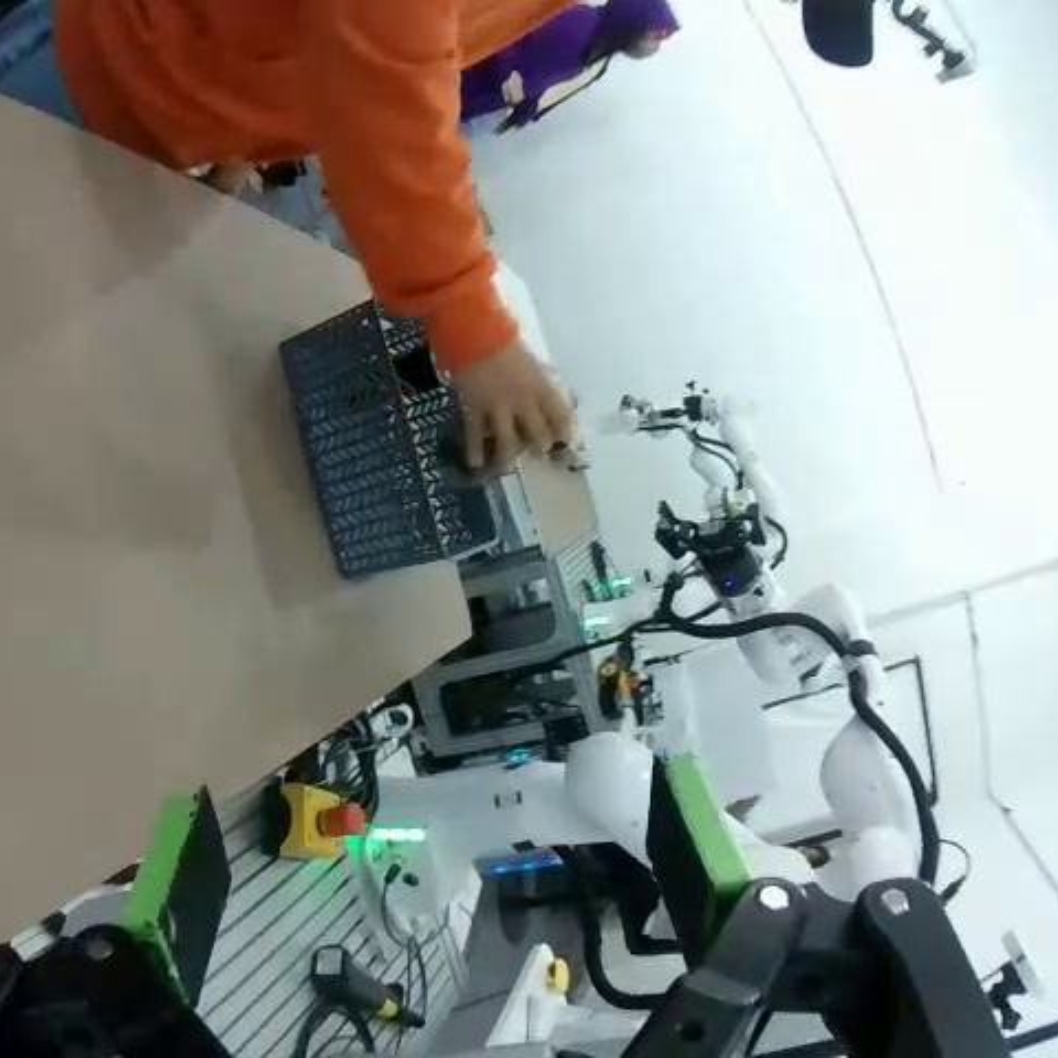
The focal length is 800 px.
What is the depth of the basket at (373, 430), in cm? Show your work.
True span ≈ 28.5 cm
Edge pixels: (348, 312), (422, 564)
Apparent span = √((422 − 348)² + (564 − 312)²) = 263 px
Distance from the camera = focal length × true span ÷ apparent span = 800 × 28.5 ÷ 263 = 86.7 cm
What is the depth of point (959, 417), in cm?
355.6
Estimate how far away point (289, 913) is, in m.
0.846
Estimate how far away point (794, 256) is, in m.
3.813
